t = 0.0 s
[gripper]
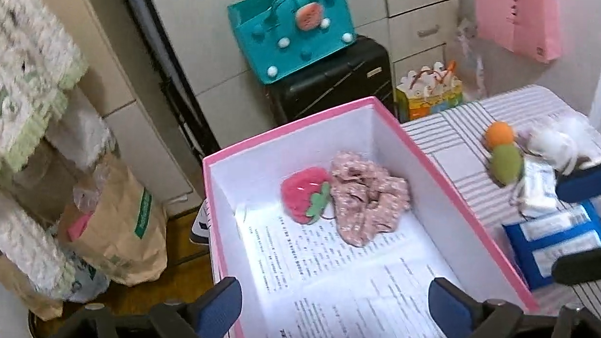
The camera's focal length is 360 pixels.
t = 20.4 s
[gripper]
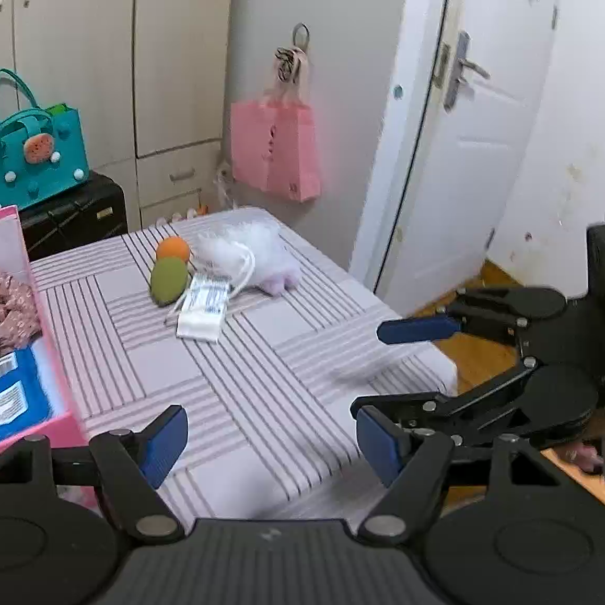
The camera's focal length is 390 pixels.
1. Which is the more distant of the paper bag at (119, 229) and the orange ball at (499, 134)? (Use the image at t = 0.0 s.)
the paper bag
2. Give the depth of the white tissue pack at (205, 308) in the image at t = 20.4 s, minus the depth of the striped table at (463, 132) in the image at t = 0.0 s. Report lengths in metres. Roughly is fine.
-0.12 metres
